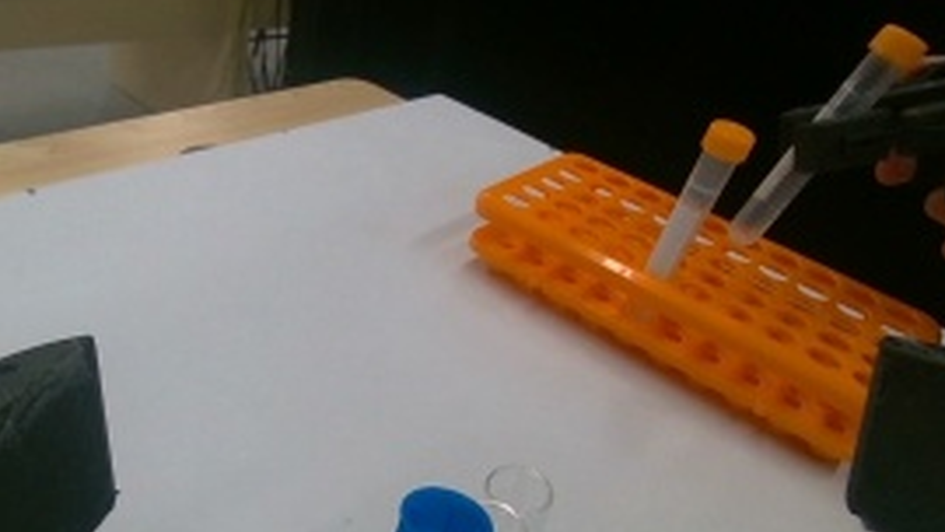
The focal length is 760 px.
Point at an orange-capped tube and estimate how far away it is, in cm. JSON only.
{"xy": [726, 138], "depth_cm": 34.3}
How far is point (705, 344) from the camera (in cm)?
39.9
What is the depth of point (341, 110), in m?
0.69
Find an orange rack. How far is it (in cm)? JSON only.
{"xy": [761, 323], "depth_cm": 37.9}
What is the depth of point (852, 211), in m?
0.96
